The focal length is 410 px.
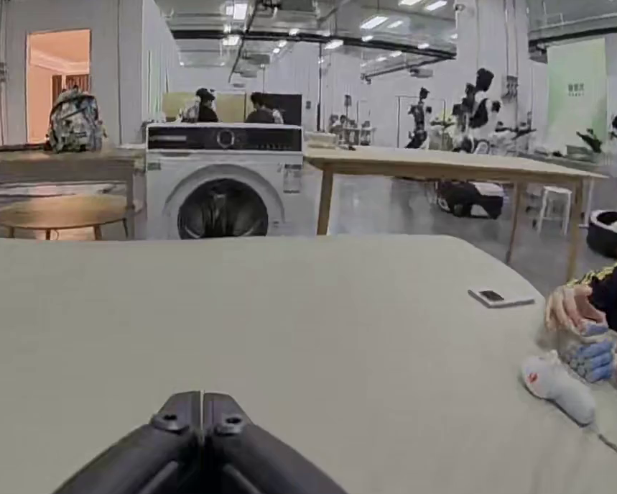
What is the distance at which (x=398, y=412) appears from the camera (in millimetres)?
447

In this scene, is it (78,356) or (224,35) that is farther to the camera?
(224,35)

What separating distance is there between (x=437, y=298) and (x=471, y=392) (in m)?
0.293

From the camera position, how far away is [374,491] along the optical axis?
13.19 inches

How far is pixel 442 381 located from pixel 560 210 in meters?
4.219

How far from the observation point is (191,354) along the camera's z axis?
0.516 meters

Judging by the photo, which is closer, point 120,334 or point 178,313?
point 120,334

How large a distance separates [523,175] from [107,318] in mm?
1831

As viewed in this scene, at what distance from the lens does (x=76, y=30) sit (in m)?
4.914

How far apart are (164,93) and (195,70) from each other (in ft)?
2.624

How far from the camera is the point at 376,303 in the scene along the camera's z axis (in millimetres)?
723

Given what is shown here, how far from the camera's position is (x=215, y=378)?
47.4 centimetres

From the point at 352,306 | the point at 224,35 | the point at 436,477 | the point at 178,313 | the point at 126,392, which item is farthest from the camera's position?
the point at 224,35

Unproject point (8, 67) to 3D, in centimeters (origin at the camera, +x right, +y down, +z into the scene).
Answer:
(-455.4, -284.2, 471.5)

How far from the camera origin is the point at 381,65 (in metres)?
7.537

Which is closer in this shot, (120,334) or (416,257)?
(120,334)

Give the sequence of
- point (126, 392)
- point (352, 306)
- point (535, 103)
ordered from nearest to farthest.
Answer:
point (126, 392) < point (352, 306) < point (535, 103)

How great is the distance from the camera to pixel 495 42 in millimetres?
5717

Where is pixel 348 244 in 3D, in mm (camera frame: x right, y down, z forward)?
(103, -7, 1042)

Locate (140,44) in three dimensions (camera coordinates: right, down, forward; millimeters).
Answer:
(-2420, -3083, 5288)

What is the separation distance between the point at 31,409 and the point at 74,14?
6631 millimetres

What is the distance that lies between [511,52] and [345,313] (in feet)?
22.417

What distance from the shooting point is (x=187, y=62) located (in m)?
7.254
